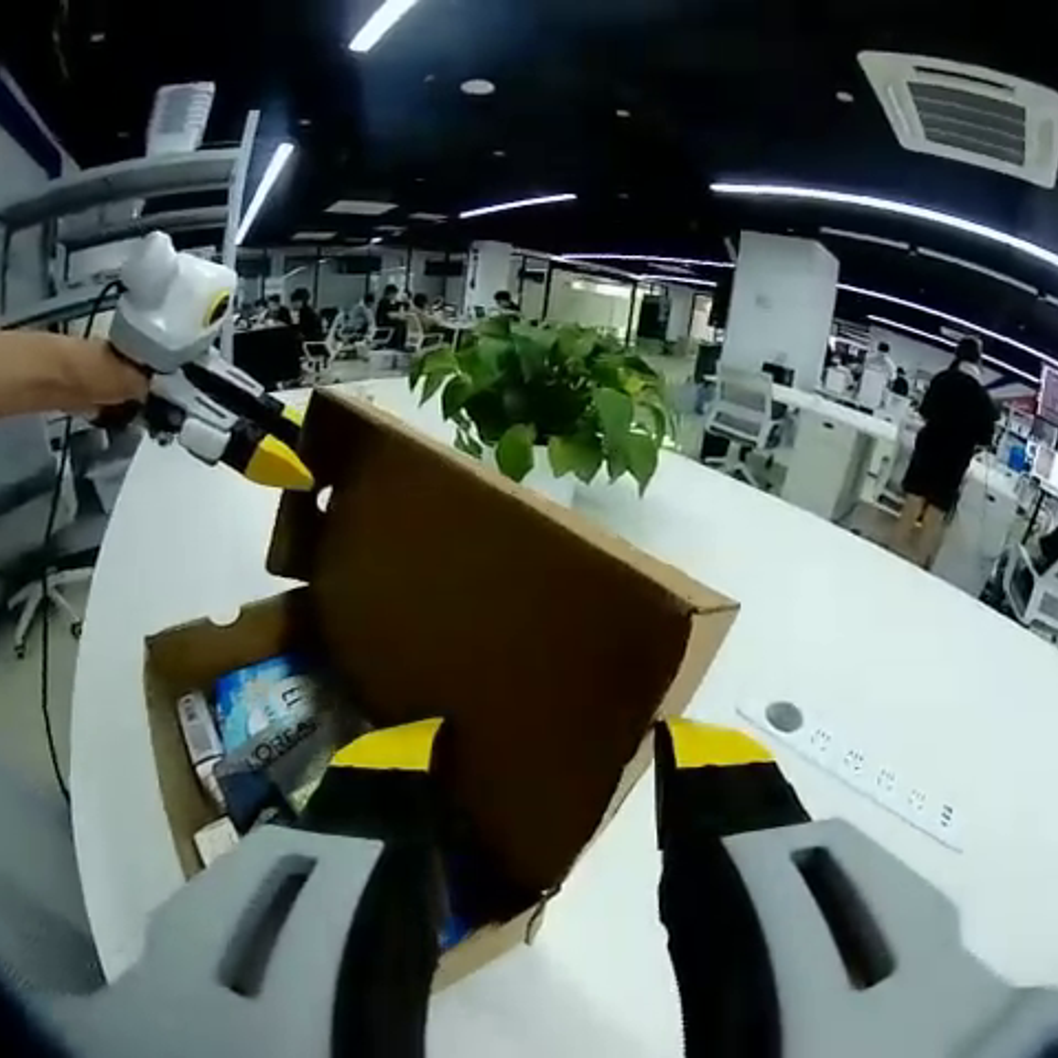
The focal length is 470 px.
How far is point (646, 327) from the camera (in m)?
5.511
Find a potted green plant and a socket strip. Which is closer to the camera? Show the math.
Potted green plant: pixel (563, 397), depth ≈ 56.3 cm
Socket strip: pixel (838, 754), depth ≈ 32.7 cm
Depths: 32.7 < 56.3
Answer: socket strip
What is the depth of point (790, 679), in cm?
42.2
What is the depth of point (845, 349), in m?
4.631
